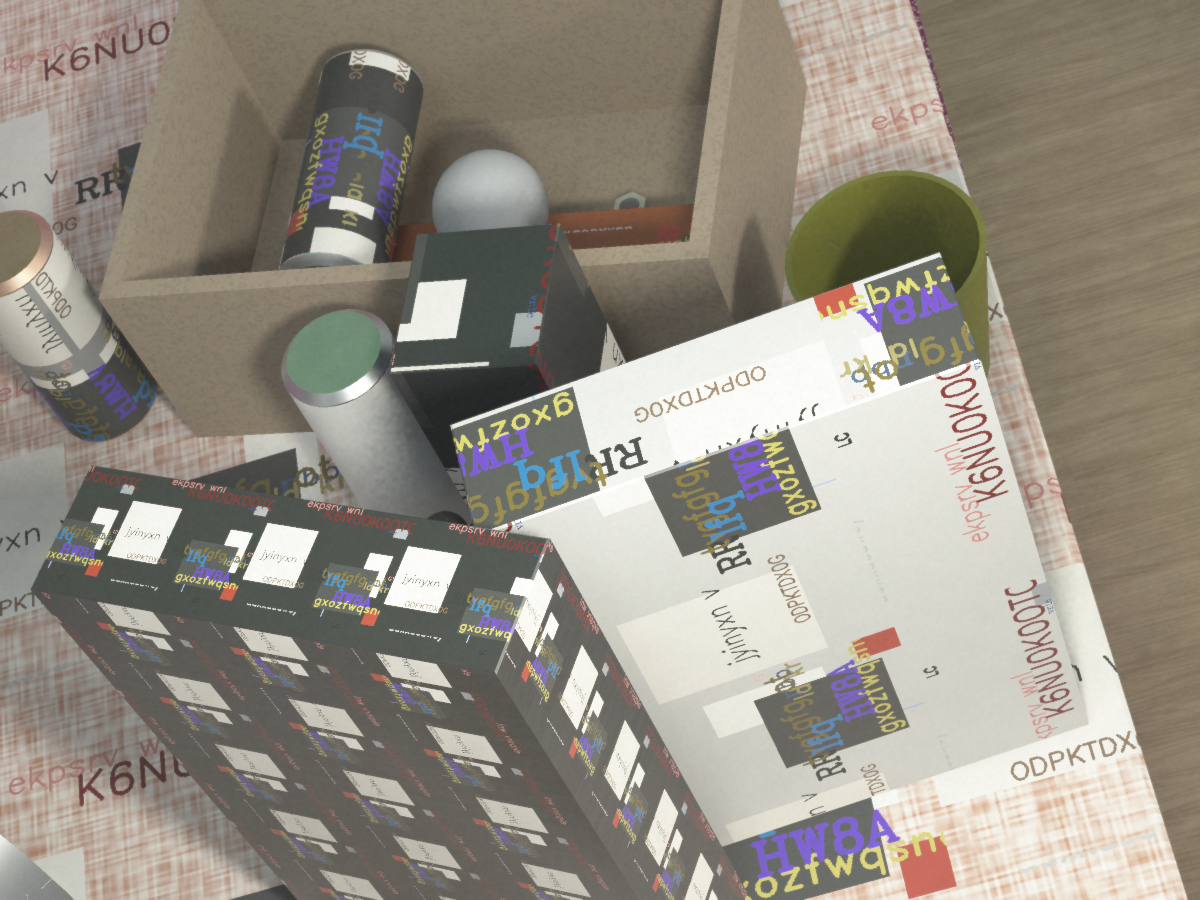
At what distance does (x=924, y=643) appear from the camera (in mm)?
1132

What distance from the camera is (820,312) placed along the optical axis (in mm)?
1025

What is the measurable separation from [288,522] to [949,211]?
0.41 metres

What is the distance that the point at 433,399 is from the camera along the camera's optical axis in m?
1.20

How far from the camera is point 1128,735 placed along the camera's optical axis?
3.947ft

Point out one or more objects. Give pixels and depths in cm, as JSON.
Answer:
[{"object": "ball", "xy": [489, 193], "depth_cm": 134.7}, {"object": "can", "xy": [366, 416], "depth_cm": 126.5}]

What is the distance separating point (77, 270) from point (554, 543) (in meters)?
0.45

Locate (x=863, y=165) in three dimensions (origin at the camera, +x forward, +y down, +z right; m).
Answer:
(1.416, -0.142, 0.132)

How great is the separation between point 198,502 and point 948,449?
0.27 m

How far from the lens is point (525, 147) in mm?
1483

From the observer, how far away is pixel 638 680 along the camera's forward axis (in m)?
1.11

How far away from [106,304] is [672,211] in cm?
27.6

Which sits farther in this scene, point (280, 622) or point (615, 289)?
point (615, 289)

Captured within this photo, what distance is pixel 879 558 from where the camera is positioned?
1.08m

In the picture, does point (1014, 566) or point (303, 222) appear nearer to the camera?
point (1014, 566)

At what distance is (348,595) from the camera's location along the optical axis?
3.250 ft

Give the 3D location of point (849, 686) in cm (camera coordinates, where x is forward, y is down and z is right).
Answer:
(114.6, 9.6, 10.1)

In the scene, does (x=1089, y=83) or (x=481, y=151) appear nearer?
(x=481, y=151)
